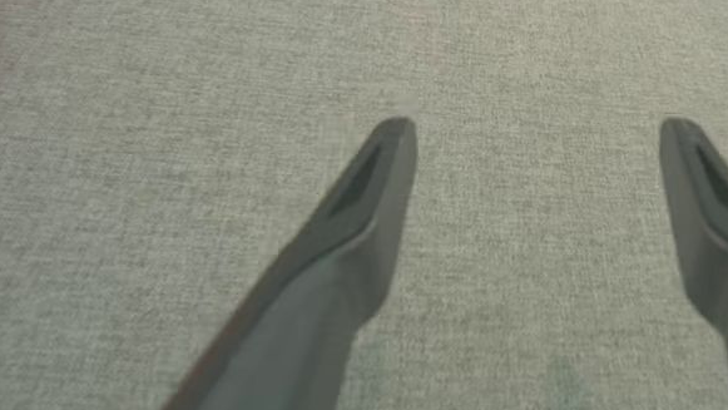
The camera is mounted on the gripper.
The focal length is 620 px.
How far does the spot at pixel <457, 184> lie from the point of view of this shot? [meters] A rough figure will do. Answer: The depth is 0.17m.
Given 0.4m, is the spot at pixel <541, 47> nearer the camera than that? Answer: Yes.
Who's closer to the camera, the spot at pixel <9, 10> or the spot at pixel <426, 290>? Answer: That's the spot at pixel <426, 290>.
